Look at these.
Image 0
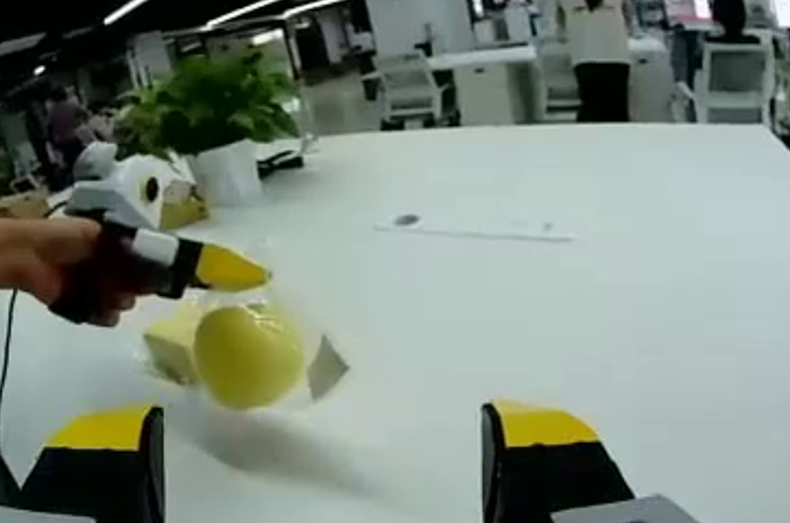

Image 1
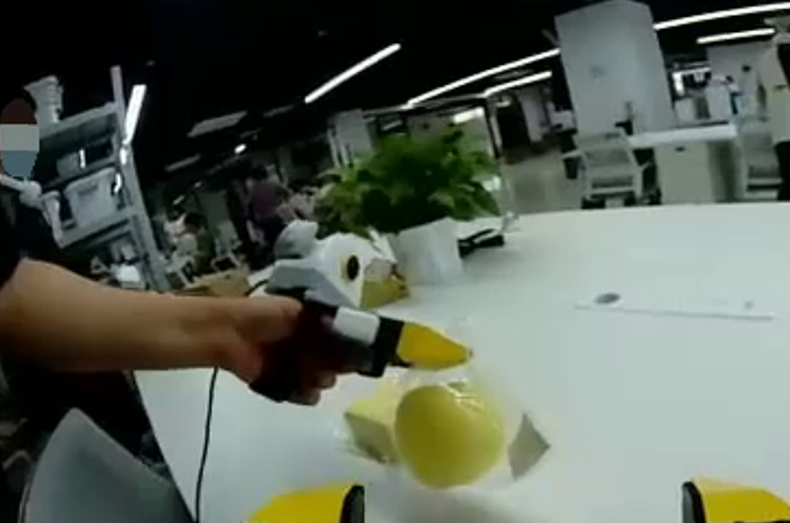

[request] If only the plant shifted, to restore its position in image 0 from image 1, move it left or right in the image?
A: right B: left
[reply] B
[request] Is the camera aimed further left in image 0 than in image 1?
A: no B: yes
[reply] A
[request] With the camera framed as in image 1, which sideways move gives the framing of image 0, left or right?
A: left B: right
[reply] B
